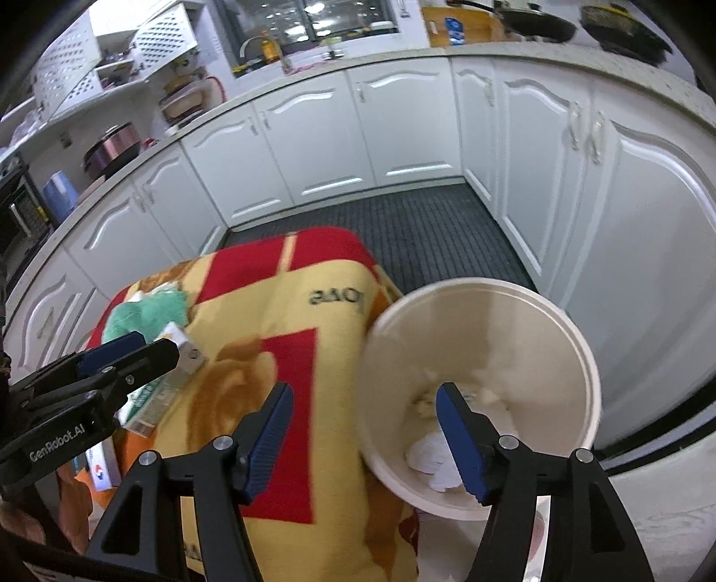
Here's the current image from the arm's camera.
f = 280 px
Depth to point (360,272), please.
approximately 28.1 cm

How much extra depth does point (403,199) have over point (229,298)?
approximately 98.4 cm

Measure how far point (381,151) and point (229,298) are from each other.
approximately 118.2 cm

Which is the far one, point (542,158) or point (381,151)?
point (381,151)

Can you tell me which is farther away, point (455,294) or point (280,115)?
point (280,115)

